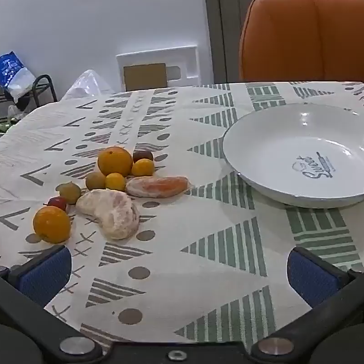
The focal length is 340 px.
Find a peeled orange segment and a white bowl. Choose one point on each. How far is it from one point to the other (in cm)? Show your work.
Peeled orange segment: at (157, 186), depth ≈ 36.8 cm
White bowl: at (311, 155), depth ≈ 39.7 cm
Gap in the image plane ≈ 19.0 cm
Depth gap = 39.7 - 36.8 = 2.9 cm
Straight-line distance = sqrt(gap in the image plane^2 + depth gap^2) = sqrt(19.0^2 + 2.9^2) = 19.2 cm
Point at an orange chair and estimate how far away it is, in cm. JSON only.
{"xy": [322, 38], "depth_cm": 81.7}
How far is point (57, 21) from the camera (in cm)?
179.0
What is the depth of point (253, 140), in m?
0.416
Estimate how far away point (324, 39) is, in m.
0.816
